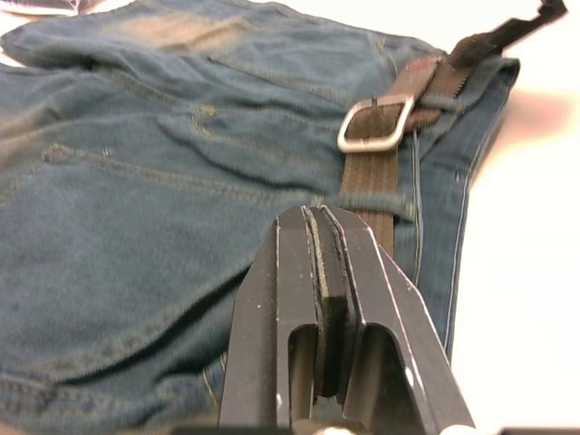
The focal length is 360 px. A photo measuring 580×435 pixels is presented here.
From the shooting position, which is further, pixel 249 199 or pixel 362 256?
pixel 249 199

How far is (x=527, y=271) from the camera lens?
7.68 inches

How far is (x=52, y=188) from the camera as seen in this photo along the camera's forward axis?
23.9 cm

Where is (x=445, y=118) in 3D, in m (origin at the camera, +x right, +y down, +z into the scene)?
(0.113, -0.071, 0.254)

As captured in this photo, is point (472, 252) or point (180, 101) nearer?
point (472, 252)

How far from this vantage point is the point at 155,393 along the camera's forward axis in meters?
0.148

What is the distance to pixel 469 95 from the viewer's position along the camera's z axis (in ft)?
0.863

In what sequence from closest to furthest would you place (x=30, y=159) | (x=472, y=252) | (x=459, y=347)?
1. (x=459, y=347)
2. (x=472, y=252)
3. (x=30, y=159)

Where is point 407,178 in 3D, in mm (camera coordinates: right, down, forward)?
(75, -24, 223)

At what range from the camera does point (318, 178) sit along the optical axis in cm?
22.9

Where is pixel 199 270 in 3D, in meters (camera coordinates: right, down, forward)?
(-0.047, 0.029, 0.190)

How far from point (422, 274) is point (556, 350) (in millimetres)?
70

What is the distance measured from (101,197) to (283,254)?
0.206 metres

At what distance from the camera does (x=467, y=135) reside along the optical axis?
0.817 feet

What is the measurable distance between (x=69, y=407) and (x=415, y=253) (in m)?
0.175

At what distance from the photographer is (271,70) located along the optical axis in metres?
0.344

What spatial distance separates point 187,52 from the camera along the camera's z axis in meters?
0.376

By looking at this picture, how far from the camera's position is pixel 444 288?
178 millimetres

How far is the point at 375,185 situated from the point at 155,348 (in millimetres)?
145

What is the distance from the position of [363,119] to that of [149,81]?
0.196 metres

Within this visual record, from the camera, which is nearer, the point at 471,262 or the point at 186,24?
the point at 471,262

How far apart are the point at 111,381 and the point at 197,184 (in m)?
0.128

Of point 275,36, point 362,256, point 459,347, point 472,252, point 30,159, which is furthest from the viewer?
point 275,36
